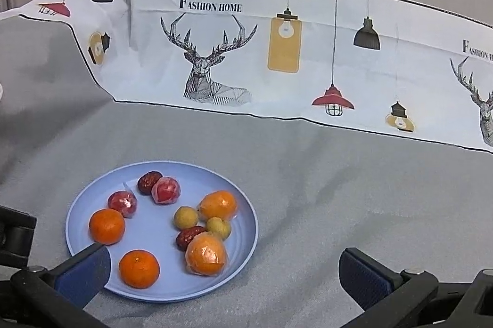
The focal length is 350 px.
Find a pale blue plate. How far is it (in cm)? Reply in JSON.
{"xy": [151, 229], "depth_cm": 37.8}
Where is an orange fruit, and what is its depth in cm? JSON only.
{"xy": [138, 268], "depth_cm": 30.5}
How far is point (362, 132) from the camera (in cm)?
59.3
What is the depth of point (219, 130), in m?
0.562
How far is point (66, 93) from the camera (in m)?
0.487
